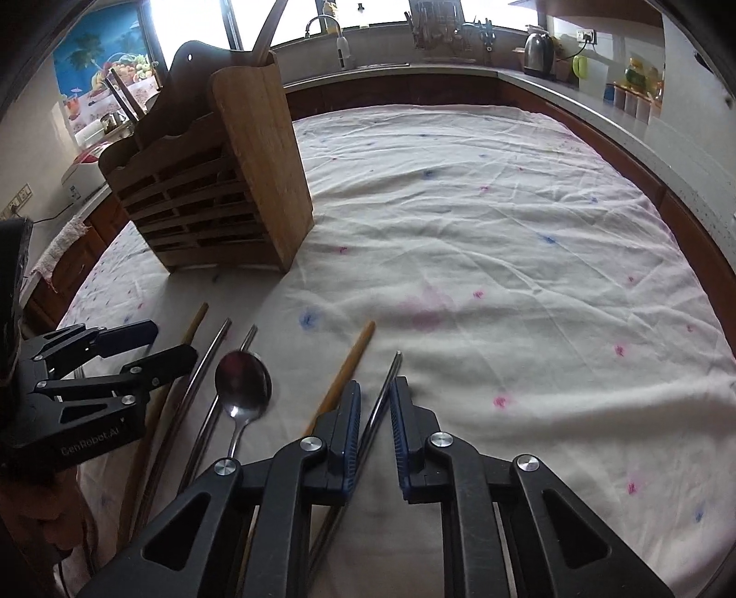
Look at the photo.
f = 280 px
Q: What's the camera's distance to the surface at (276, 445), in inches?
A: 4.8
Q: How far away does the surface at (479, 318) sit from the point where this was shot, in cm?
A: 14.8
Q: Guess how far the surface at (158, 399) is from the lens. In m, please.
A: 0.137
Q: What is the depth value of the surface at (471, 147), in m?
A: 0.276
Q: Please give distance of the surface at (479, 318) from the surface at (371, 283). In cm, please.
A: 6.8
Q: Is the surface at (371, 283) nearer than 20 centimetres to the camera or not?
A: yep
